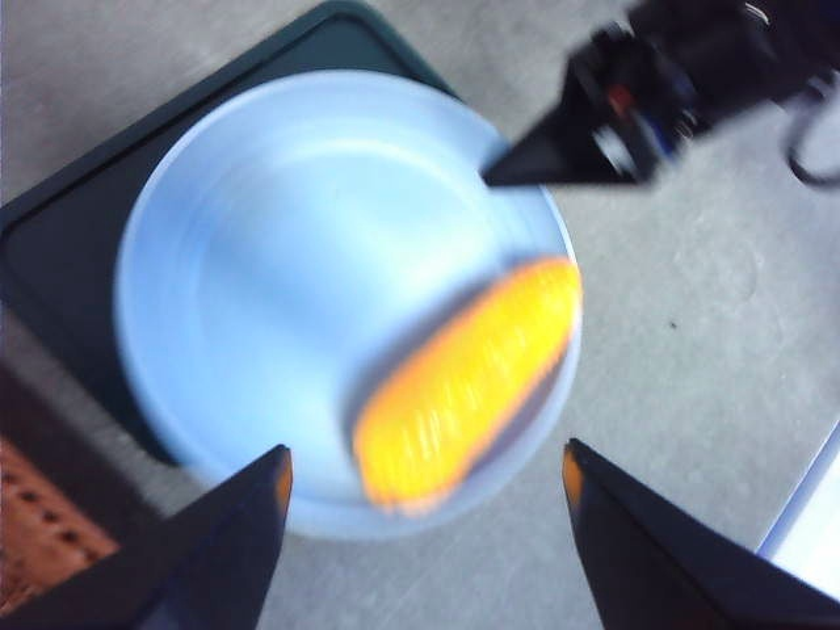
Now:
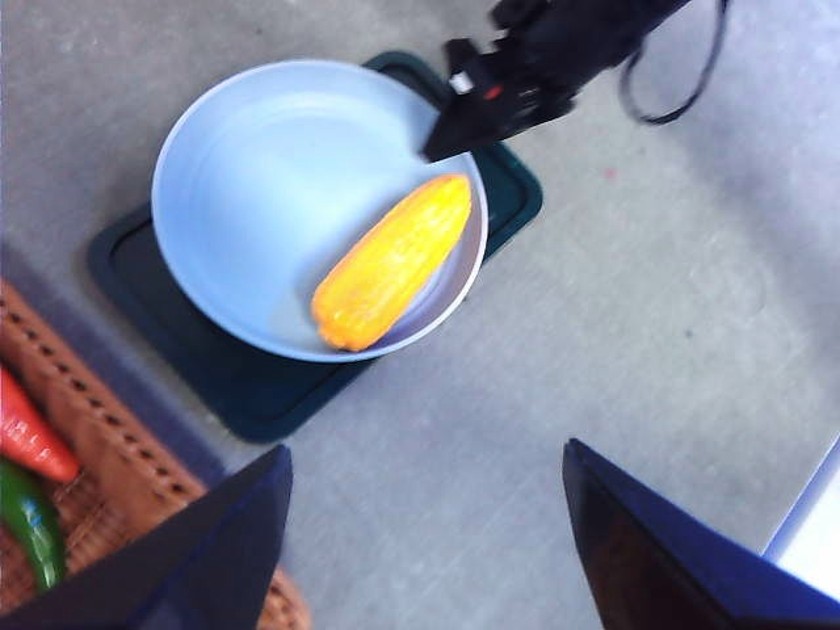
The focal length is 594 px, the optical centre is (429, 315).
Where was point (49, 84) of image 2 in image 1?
out of view
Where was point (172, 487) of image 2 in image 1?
[62, 536]
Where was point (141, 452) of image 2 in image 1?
[21, 495]
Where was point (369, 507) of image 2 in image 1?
[314, 533]
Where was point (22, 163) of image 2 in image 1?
out of view
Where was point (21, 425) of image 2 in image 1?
out of view
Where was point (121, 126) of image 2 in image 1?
[14, 90]
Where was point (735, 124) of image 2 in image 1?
hidden
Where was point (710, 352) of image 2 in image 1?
[696, 344]
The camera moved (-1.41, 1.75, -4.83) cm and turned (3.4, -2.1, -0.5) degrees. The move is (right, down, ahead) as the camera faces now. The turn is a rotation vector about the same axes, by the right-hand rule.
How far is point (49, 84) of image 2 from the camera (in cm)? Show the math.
Match in image 1: out of view, so can't triangulate
Depth ≈ 38.8 cm
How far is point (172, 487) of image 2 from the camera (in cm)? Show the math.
Match in image 1: (62, 536)
Lens distortion: small
With the camera's turn undone = (62, 536) rotated by (-3.4, 2.1, 0.5) degrees = (81, 569)
Parallax in x = 81 - 172 = -91 px
Pixels from centre = 81 - 429 = -348 px
Depth = (focal length · move right - pixels from centre · move ahead) / parallax = (594 · (-1.41) - (-348) · (-4.83)) / (-91) = (-837.54 - 1680.84) / (-91) = -2518.38 / (-91) = 27.7 cm
